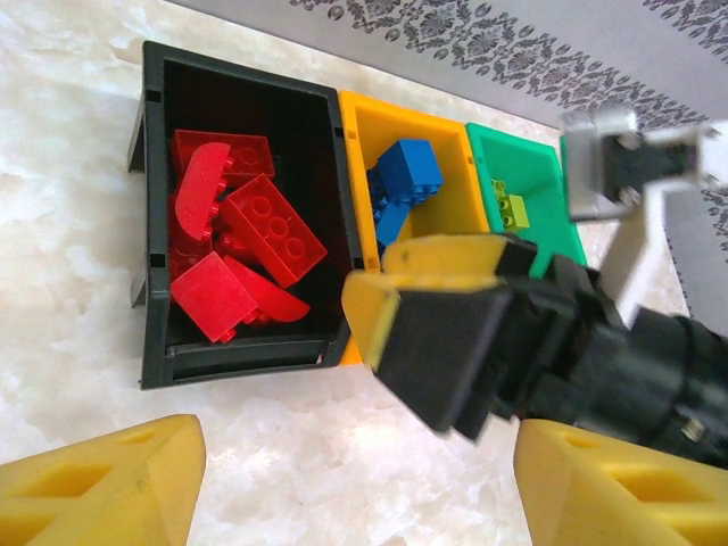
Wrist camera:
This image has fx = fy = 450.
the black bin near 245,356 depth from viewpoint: 259 mm
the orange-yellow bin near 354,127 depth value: 297 mm
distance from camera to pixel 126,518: 65 mm
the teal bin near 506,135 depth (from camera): 389 mm
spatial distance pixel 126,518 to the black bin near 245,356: 196 mm
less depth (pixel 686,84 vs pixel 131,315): Pixel 131,315
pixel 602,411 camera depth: 163 mm
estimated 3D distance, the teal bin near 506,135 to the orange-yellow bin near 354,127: 163 mm
